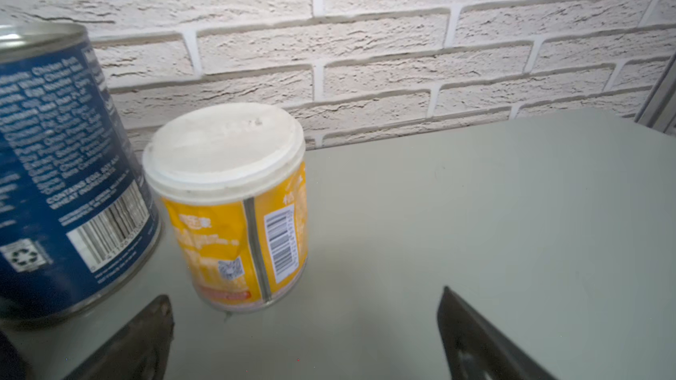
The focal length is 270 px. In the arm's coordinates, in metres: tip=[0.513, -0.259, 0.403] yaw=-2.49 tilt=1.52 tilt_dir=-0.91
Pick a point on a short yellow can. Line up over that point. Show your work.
Short yellow can: pixel (232, 205)
Spot straight below the gripper: (307, 361)
Gap right in the picture: about -0.024 m
Gap up in the picture: about 0.017 m
Picture right, in the arm's axes = (cos(yaw), sin(yaw)) = (cos(-2.49), sin(-2.49)) = (-0.795, -0.606)
Picture up, in the arm's axes = (-sin(yaw), cos(yaw)) = (0.606, -0.795)
Move = gap right * picture right + gap up * picture up = -0.024 * (-0.795, -0.606) + 0.017 * (0.606, -0.795) = (0.029, 0.001) m
Target = tip + move = (0.513, -0.259) + (0.029, 0.001) = (0.542, -0.258) m
Length of the move = sqrt(0.029^2 + 0.001^2) = 0.029 m
Lined up already (within 0.02 m)? 0.029 >= 0.02, so no
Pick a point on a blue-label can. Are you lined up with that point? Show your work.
Blue-label can: pixel (24, 172)
Spot straight below the gripper: (307, 361)
Gap right in the picture: about -0.100 m
Gap up in the picture: about 0.026 m
Picture right, in the arm's axes = (cos(yaw), sin(yaw)) = (cos(-2.49), sin(-2.49)) = (-0.795, -0.606)
Picture up, in the arm's axes = (-sin(yaw), cos(yaw)) = (0.606, -0.795)
Move = gap right * picture right + gap up * picture up = -0.100 * (-0.795, -0.606) + 0.026 * (0.606, -0.795) = (0.095, 0.040) m
Target = tip + move = (0.513, -0.259) + (0.095, 0.040) = (0.608, -0.219) m
Length of the move = sqrt(0.095^2 + 0.040^2) = 0.103 m
Lined up (within 0.02 m)? 0.103 >= 0.02, so no
